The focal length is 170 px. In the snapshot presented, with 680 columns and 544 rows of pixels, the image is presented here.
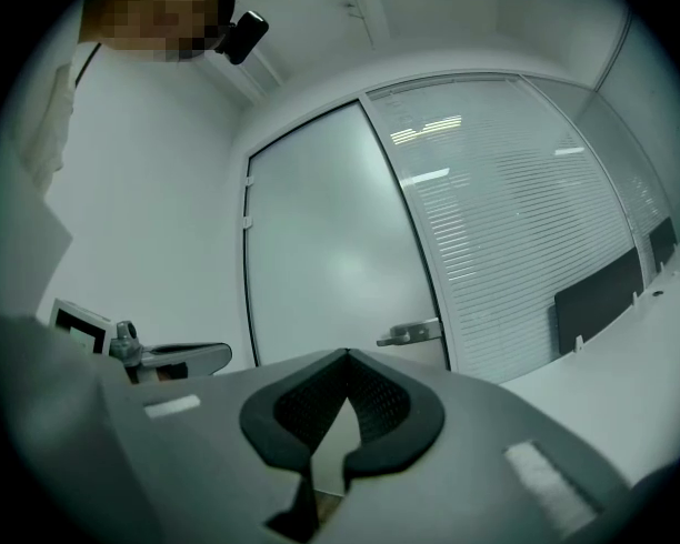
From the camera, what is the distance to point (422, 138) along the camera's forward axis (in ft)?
1.888

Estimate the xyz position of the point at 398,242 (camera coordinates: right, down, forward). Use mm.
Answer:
(213, -108, 585)

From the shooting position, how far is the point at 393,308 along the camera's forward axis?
565mm

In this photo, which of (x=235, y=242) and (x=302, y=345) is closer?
(x=302, y=345)

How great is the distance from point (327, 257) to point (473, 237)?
1.836 feet

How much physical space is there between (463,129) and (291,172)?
35.47 inches

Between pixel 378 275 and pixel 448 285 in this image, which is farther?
pixel 378 275

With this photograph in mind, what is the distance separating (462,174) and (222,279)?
1260mm

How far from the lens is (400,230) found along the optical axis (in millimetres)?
587

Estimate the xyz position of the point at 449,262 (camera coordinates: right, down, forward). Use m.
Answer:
(0.370, -0.030, 0.502)

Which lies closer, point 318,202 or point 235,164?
point 318,202

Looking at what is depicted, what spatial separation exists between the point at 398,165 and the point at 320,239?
17.84 inches

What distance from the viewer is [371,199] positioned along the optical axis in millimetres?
642

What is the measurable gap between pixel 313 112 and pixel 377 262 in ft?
3.513

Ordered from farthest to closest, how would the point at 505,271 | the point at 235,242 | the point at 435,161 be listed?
the point at 235,242
the point at 435,161
the point at 505,271

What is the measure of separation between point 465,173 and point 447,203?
6.59 inches

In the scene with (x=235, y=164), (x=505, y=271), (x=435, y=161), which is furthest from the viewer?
(x=235, y=164)

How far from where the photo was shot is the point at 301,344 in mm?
677

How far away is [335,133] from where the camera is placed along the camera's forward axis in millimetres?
764

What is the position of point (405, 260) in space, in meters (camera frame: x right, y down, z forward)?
(0.231, -0.041, 0.570)

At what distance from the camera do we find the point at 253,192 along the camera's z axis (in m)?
0.923

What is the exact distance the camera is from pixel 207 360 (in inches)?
4.95

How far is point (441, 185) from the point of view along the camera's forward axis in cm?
53.4
